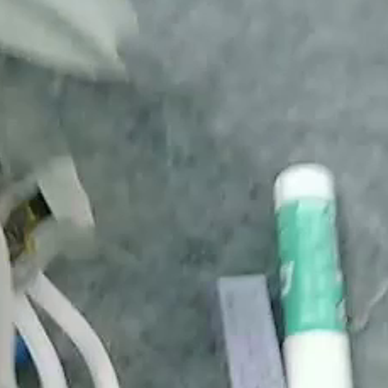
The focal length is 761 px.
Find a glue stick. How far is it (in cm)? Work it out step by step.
Pixel: (314, 283)
Endpoints: (278, 293), (344, 287)
Apparent size = sqrt((344 - 278)**2 + (293 - 287)**2) = 66 px
True size ~ 2.0 cm
Depth = focal length * true size / apparent size = 761 * 2.0 / 66 = 23.1 cm
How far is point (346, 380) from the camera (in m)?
0.221
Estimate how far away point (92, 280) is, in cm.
23.6
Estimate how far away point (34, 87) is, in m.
0.258
